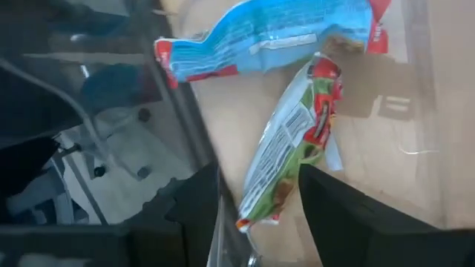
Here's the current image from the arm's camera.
Q: Tell me the horizontal and vertical moves to align the end effector with the blue bar at pixel 271,33. Answer in cm.
A: The planar move that aligns the end effector with the blue bar at pixel 271,33 is 0.6 centimetres right and 5.9 centimetres up.
Q: Tell me the horizontal and vertical moves to align the end effector with the green-and-red bar at pixel 293,144. Answer in cm.
A: The planar move that aligns the end effector with the green-and-red bar at pixel 293,144 is 1.9 centimetres right and 0.5 centimetres up.
Q: If we only count the gripper's forward direction, how far is the green-and-red bar at pixel 293,144 from the fingertips in cm?
A: Along where the gripper points, the separation between its tips and the green-and-red bar at pixel 293,144 is 2.0 centimetres.
Q: How far ahead of the fingertips is the blue bar at pixel 271,33, measured along the gripper's pointing direction in cm?
A: The gripper's remaining advance to be level with the blue bar at pixel 271,33 is 3.3 centimetres.
